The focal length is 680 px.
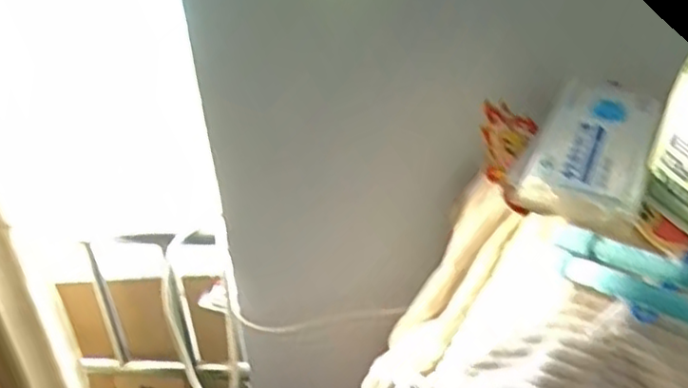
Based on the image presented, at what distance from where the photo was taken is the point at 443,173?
3.481 ft

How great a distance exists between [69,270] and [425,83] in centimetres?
64.9

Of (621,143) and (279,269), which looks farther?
(279,269)

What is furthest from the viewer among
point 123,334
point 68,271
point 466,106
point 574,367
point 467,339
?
point 123,334

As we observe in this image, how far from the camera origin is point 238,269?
3.255ft

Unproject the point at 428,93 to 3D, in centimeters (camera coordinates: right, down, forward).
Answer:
(12.1, -14.4, 97.3)

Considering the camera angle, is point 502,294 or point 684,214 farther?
point 502,294

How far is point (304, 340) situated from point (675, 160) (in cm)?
70.6

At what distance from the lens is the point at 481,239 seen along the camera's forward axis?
0.726 meters

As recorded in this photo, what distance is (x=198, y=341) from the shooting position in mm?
1150

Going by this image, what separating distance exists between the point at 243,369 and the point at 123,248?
279 mm

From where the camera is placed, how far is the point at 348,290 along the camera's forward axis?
1115mm

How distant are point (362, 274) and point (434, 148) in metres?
0.241

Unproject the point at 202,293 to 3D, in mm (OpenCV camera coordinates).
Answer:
(-231, 162, 1106)

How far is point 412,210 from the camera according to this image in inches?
42.71

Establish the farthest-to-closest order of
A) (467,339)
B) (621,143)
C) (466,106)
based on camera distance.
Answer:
(466,106), (467,339), (621,143)

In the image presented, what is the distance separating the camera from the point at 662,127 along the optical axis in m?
0.603

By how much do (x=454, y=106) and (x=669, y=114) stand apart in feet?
1.378

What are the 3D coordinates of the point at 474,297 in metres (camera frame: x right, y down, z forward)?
(0.138, 0.109, 0.712)

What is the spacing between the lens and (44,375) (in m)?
0.981

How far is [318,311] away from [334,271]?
0.073m

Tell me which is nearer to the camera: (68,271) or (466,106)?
(466,106)

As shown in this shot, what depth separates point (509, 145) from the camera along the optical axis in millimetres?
692
